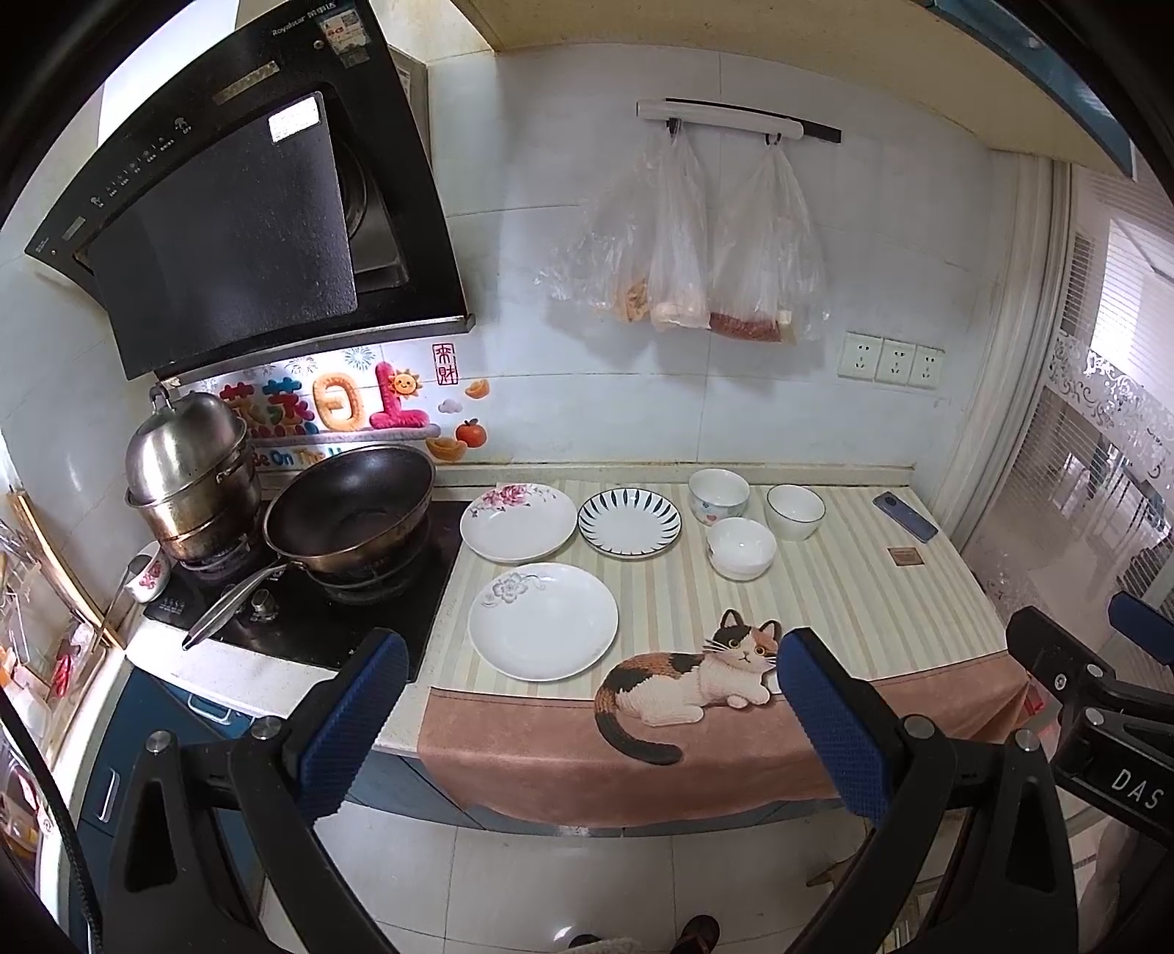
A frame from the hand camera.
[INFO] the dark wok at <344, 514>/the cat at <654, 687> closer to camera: The cat.
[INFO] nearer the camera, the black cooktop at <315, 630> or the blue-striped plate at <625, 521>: The black cooktop.
